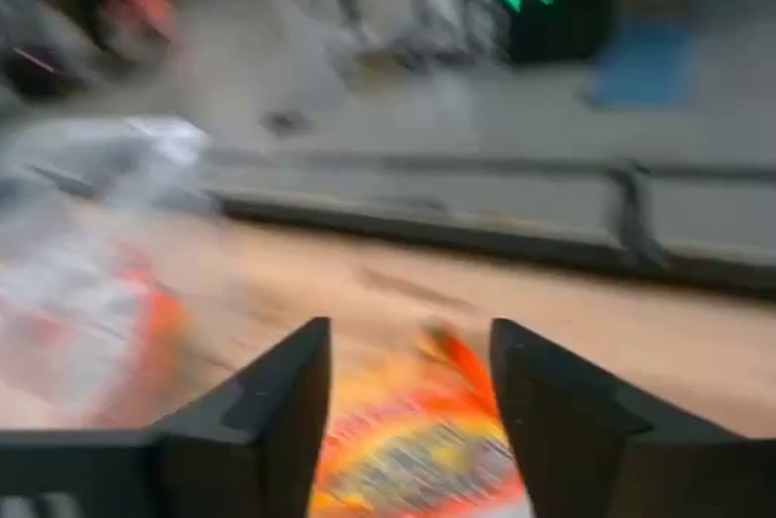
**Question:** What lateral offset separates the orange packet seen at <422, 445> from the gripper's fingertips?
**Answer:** Right 1.6 cm.

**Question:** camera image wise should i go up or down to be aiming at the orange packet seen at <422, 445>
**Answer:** Down.

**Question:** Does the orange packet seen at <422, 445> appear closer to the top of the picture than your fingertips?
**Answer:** No.

